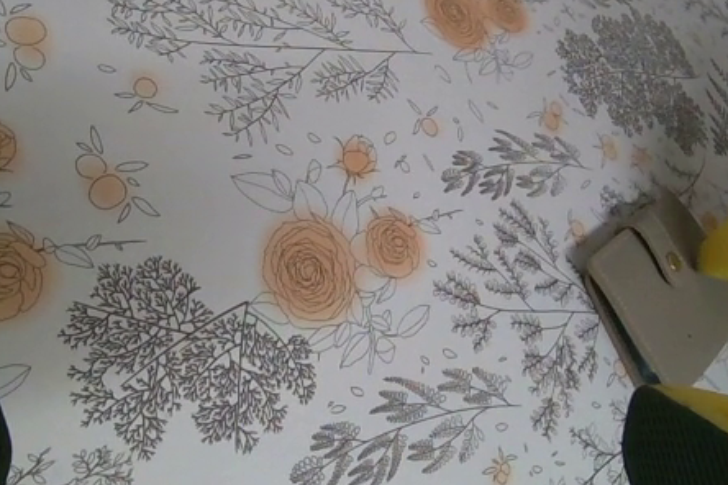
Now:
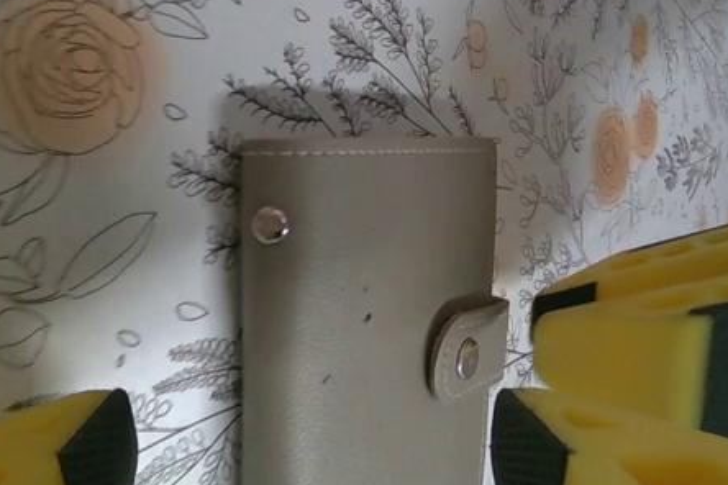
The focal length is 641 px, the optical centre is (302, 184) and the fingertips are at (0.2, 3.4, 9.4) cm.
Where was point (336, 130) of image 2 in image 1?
[505, 275]
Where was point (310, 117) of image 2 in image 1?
[491, 268]
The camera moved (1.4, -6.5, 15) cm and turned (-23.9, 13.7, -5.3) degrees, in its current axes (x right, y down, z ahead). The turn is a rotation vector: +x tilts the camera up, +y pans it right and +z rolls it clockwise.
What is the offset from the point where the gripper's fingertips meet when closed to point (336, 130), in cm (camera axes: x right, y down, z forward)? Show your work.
Same point in image 1: (505, 275)
Lens distortion: small
Without the rotation = (505, 275) rotated by (23.9, -13.7, 5.3) degrees = (350, 15)
Parallax in y = 15 - 130 = -115 px
Pixels from centre = 15 - 184 = -169 px
Depth = (focal length × move down - pixels from centre × move ahead) / parallax = (641 × (-6.5) - (-169) × 15) / (-115) = (-4166.5 - (-2535)) / (-115) = -1631.5 / (-115) = 14.2 cm
Right of the camera = (x - centre x) × depth / focal length = (336 - 302) × 14.2 / 641 = 0.8 cm
Down from the camera = (y - centre y) × depth / focal length = (130 - 184) × 14.2 / 641 = -1.2 cm
Offset = (right, down, depth) - fingertips = (0.8, -1.2, 14.2) - (0.2, 3.4, 9.4) = (0.6, -4.6, 4.8) cm
Is that point where the fingertips would close? no
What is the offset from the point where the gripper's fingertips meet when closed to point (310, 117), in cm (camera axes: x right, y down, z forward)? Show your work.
Same point in image 1: (491, 268)
Lens distortion: small
Without the rotation = (491, 268) rotated by (23.9, -13.7, 5.3) degrees = (338, 6)
Parallax in y = 6 - 117 = -111 px
Pixels from centre = 6 - 184 = -178 px
Depth = (focal length × move down - pixels from centre × move ahead) / parallax = (641 × (-6.5) - (-178) × 15) / (-111) = (-4166.5 - (-2670)) / (-111) = -1496.5 / (-111) = 13.5 cm
Right of the camera = (x - centre x) × depth / focal length = (310 - 302) × 13.5 / 641 = 0.2 cm
Down from the camera = (y - centre y) × depth / focal length = (117 - 184) × 13.5 / 641 = -1.4 cm
Offset = (right, down, depth) - fingertips = (0.2, -1.4, 13.5) - (0.2, 3.4, 9.4) = (0.0, -4.8, 4.1) cm
Is that point where the fingertips would close? no
